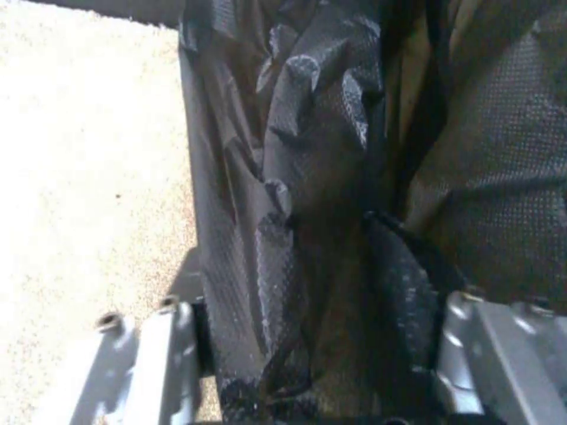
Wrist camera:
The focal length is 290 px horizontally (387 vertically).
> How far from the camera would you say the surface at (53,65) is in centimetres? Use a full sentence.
From the viewpoint of this photo, the surface at (53,65) is 36.2cm away.
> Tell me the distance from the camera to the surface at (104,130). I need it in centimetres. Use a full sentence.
In this image, the depth of the surface at (104,130) is roughly 35.6cm.
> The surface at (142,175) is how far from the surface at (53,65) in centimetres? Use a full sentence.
Measured in 3D, the distance from the surface at (53,65) to the surface at (142,175) is 16.0cm.
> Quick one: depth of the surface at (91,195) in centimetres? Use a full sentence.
Along the camera's viewing axis, the surface at (91,195) is 33.4cm out.
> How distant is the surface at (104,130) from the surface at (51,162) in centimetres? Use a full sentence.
distance from the surface at (51,162) to the surface at (104,130) is roughly 6.3cm
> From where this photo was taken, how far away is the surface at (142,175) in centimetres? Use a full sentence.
Relative to the camera, the surface at (142,175) sits at a depth of 35.2cm.
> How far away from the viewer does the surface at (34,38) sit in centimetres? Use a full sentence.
Looking through the camera, the surface at (34,38) is about 36.5cm away.
